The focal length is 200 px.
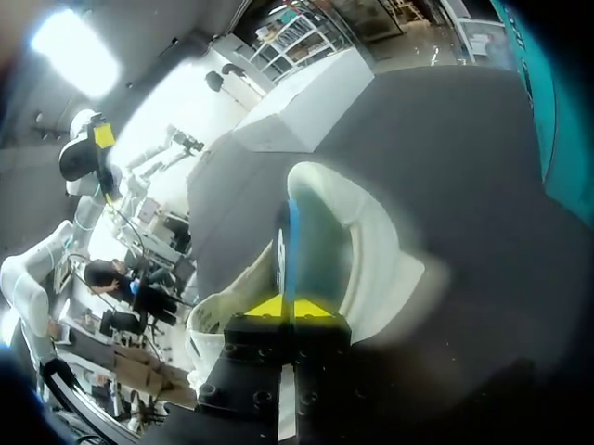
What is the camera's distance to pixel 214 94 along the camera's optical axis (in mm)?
3464

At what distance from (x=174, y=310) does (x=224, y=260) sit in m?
2.51

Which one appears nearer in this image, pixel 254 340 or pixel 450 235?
pixel 254 340

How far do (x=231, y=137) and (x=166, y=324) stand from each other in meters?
3.00

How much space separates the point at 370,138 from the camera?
25.8cm

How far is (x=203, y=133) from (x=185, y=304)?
3575mm

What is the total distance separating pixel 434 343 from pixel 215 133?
15.432 ft

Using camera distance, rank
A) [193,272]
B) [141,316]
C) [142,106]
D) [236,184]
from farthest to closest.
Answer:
1. [142,106]
2. [141,316]
3. [193,272]
4. [236,184]

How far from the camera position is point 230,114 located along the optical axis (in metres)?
3.86

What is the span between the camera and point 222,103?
3.64m

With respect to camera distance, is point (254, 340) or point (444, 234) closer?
point (254, 340)

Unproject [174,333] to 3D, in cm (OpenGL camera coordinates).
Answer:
(-164.7, -153.3, -209.4)

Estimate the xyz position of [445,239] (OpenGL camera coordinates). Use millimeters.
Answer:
(132, -13, -129)

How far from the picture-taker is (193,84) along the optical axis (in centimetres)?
312.4

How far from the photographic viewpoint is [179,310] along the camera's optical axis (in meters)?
2.26

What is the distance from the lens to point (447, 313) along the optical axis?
10.0cm

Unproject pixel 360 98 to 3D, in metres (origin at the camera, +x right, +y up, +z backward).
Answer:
(0.149, 0.270, -0.338)

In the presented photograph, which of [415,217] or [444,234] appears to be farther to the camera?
[415,217]

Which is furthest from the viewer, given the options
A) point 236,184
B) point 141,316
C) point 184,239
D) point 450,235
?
point 141,316

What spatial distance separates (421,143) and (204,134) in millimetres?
4523

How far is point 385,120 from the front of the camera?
25.4cm

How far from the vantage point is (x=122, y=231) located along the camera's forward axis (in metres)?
1.36

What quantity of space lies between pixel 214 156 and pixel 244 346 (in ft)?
4.79
